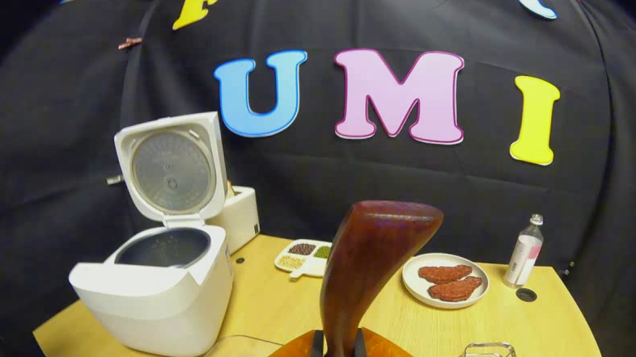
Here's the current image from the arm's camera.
How far off is the surface at (129, 230) from whoever took this picture?
(A) 66.7 cm (B) 137.2 cm (C) 196.9 cm (D) 95.7 cm
D
Tell me if the close wooden spoon seen at (367, 266) is beyond 10 cm from the camera.
(A) No (B) Yes
A
Check which of the surface at (126, 191) and the open rice cooker seen at (157, 290) is farther from the camera.
(A) the open rice cooker seen at (157, 290) (B) the surface at (126, 191)
B
